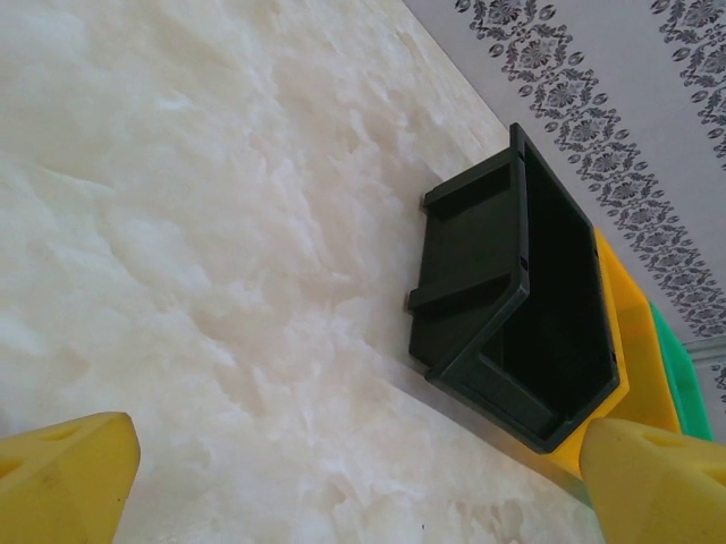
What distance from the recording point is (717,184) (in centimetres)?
54.9

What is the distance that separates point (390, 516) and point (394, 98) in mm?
296

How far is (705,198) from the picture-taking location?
570 mm

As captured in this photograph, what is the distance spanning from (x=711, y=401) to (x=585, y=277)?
0.70 metres

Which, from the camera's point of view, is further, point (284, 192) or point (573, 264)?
point (573, 264)

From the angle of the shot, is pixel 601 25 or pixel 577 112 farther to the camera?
pixel 577 112

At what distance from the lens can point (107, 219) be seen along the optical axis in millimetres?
166

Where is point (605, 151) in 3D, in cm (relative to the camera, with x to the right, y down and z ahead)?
(30.3, -15.1, 53.8)

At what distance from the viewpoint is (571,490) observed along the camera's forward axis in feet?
1.16

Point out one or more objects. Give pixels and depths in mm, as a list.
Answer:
- black bin [477, 249]: 265 mm

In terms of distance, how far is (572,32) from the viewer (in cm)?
43.5

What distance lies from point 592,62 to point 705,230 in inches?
12.92

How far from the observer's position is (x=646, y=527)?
0.07 m

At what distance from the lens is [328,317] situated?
22.9 cm

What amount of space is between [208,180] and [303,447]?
5.00 inches

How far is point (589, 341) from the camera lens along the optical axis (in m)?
0.30

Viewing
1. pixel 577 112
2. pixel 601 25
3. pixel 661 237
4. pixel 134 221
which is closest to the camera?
pixel 134 221

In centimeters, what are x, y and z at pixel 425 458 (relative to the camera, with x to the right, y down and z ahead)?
(3.9, 10.1, 24.7)
